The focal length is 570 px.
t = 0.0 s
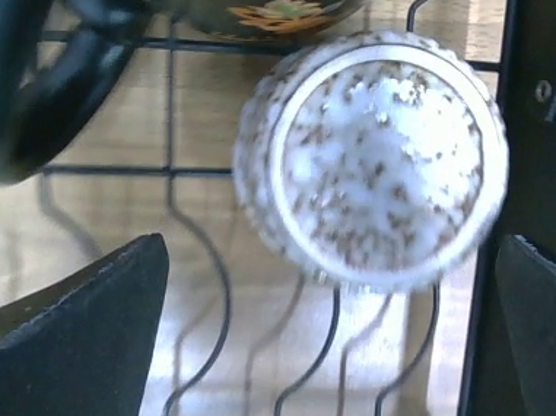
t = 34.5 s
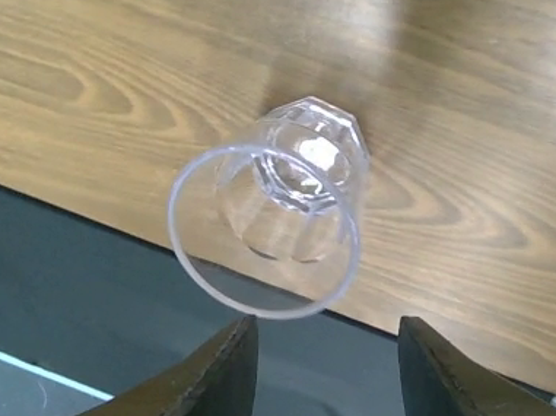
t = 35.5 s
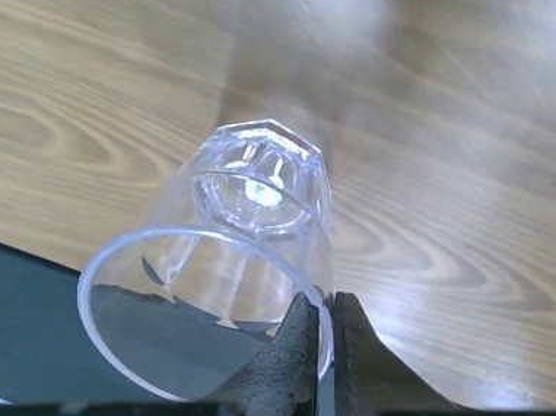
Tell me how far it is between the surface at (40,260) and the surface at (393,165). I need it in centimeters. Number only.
17.1

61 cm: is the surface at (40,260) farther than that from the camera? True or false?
False

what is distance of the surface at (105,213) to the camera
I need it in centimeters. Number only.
25.1

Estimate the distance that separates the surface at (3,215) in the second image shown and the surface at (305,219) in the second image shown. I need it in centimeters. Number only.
16.6

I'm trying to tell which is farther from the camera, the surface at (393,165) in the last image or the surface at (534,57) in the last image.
surface at (393,165) in the last image

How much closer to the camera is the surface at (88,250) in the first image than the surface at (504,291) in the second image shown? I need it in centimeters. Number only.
6.7

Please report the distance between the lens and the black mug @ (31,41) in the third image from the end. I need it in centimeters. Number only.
9.6

